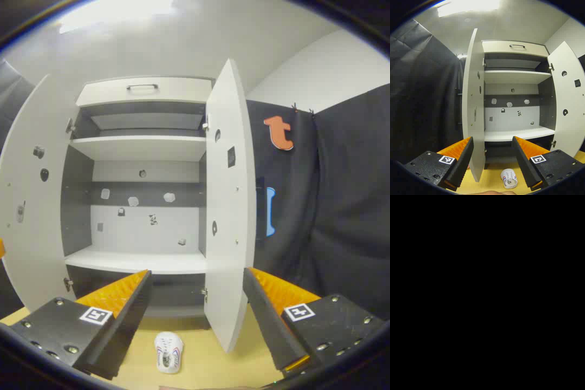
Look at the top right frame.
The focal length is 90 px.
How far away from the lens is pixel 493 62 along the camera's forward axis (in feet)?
2.153

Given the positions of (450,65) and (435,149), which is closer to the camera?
(435,149)

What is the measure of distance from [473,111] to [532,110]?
0.582 metres

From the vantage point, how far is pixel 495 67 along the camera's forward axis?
28.93 inches

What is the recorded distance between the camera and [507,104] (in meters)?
0.676

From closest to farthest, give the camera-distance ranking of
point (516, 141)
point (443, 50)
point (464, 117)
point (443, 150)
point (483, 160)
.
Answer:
point (443, 150)
point (516, 141)
point (464, 117)
point (483, 160)
point (443, 50)

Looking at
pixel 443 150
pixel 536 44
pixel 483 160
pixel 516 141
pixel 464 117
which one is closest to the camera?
pixel 443 150

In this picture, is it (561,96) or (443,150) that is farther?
(561,96)

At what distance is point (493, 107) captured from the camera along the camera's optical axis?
0.683 meters

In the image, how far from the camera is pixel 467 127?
0.636 feet

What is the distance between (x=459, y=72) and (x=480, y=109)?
0.900 m

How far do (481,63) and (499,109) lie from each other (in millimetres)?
423

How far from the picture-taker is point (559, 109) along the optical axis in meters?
0.367

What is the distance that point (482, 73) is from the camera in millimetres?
442

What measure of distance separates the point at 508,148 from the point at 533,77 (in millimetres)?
652

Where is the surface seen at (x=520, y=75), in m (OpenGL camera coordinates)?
(0.216, 0.166, -0.517)

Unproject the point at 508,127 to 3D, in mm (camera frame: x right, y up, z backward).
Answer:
(171, -275, -651)

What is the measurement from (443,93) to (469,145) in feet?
2.612

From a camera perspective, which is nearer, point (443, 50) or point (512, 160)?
point (512, 160)

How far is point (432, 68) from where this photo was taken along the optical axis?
2.070ft

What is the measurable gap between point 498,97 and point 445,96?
0.527m

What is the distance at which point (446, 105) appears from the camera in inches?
31.83

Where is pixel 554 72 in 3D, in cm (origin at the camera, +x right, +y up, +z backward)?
(42.3, 18.1, -40.3)
